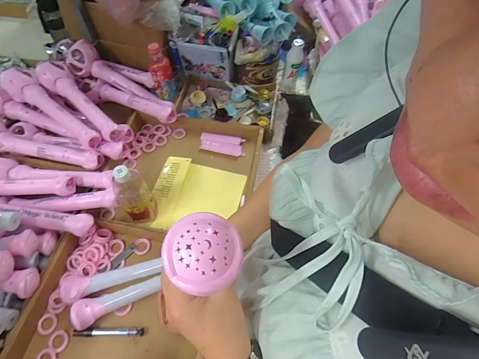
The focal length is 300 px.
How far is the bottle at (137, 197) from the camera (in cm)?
65.1
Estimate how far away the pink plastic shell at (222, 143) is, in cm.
83.4
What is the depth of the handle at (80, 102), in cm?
78.5
